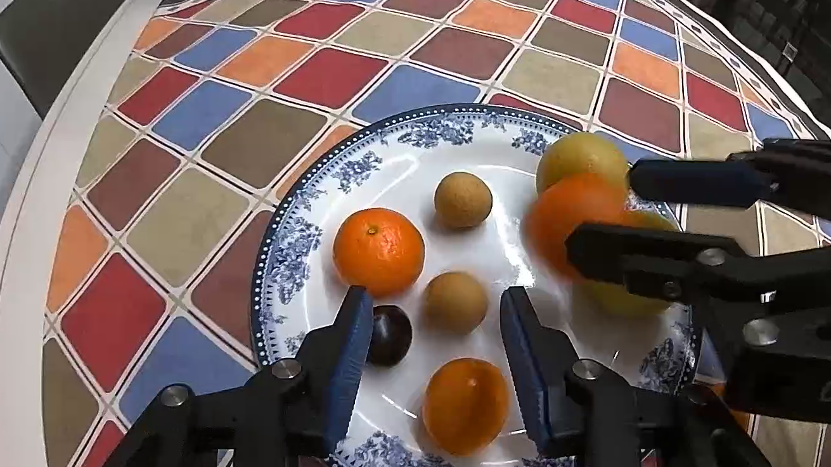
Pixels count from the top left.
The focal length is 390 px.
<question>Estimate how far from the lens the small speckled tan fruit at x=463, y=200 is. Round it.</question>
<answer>18 cm</answer>
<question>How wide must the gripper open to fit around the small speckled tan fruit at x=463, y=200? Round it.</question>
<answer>3 cm</answer>
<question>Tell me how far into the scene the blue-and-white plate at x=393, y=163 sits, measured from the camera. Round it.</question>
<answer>21 cm</answer>
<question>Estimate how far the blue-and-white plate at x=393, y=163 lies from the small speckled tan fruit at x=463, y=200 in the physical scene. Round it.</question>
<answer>5 cm</answer>
